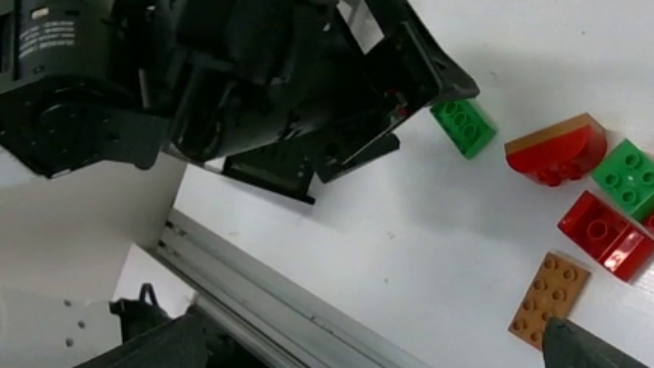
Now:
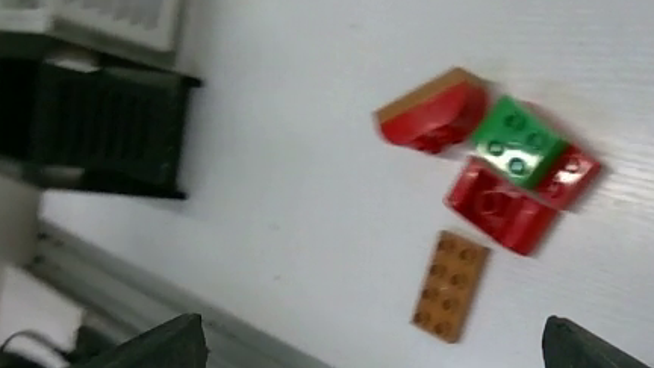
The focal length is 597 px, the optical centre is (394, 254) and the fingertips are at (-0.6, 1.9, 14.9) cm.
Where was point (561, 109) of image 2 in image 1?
out of view
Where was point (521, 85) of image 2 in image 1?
[639, 136]
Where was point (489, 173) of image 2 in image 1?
[602, 203]
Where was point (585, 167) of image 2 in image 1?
out of view
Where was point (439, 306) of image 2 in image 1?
[537, 317]
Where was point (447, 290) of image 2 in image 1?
[546, 303]
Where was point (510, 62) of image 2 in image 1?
[632, 117]
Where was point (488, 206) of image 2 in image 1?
[596, 233]
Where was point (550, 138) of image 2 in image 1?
out of view
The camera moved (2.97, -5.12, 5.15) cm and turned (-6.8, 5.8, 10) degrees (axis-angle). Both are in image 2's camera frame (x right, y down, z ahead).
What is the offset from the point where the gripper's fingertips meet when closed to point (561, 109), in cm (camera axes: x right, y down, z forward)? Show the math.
In image 1: out of view, so can't triangulate
Depth by eye ≈ 32.9 cm
Right of the camera = (x - centre x) × depth / focal length = (561 - 394) × 32.9 / 597 = 9.2 cm
Down from the camera = (y - centre y) × depth / focal length = (109 - 254) × 32.9 / 597 = -8.0 cm
Offset = (right, down, depth) - fingertips = (9.2, -8.0, 32.9) - (-0.6, 1.9, 14.9) = (9.8, -9.9, 18.0) cm
Between the fingers? no
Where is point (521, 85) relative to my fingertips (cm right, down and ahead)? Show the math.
In image 1: (639, 136)
Lens distortion: small
With the camera's turn undone = (639, 136) rotated by (6.8, -5.8, -10) degrees = (548, 30)
Disparity in y = 30 - 85 = -55 px
Pixels from centre = 30 - 254 = -224 px
Depth = (focal length × move down - pixels from centre × move ahead) / disparity = (597 × (-5.12) - (-224) × 5.15) / (-55) = (-3056.64 - (-1153.6)) / (-55) = -1903.04 / (-55) = 34.6 cm
Right of the camera = (x - centre x) × depth / focal length = (521 - 394) × 34.6 / 597 = 7.4 cm
Down from the camera = (y - centre y) × depth / focal length = (85 - 254) × 34.6 / 597 = -9.8 cm
Offset = (right, down, depth) - fingertips = (7.4, -9.8, 34.6) - (-0.6, 1.9, 14.9) = (8.0, -11.7, 19.7) cm
Between the fingers? no
